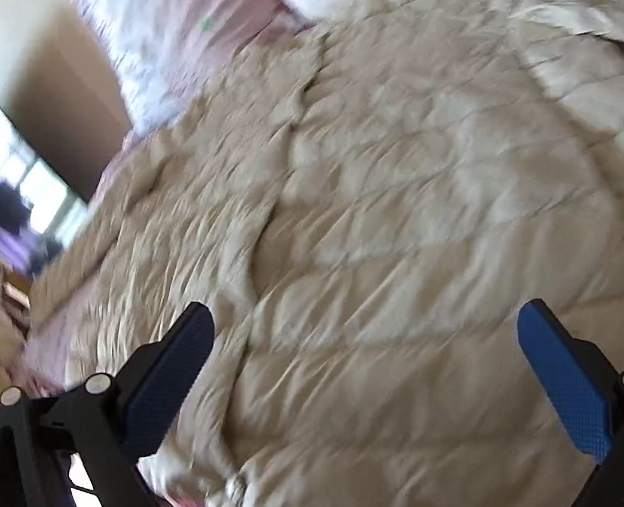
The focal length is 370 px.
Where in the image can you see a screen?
[11,185]

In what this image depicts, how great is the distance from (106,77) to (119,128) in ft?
0.50

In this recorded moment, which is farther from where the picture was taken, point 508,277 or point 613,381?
point 508,277

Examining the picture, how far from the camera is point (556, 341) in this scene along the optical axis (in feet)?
0.24

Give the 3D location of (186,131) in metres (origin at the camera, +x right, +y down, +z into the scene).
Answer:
(-0.136, -0.124, 0.355)

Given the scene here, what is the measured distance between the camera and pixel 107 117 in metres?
0.84

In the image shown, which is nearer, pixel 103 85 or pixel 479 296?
pixel 479 296

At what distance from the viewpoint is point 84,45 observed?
0.69m

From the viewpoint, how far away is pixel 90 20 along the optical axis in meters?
0.55

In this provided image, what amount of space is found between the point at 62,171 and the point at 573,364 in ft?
4.51

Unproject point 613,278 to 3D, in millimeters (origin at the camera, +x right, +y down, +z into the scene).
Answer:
(88, 11, 81)

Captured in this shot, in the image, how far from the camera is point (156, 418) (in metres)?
0.07

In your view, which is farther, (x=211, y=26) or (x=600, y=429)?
(x=211, y=26)

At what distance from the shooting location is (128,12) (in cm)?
49.8

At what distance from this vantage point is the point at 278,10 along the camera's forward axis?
485mm

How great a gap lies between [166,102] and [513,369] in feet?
2.24

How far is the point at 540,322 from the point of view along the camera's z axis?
0.08 metres

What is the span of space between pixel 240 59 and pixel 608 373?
1.566ft
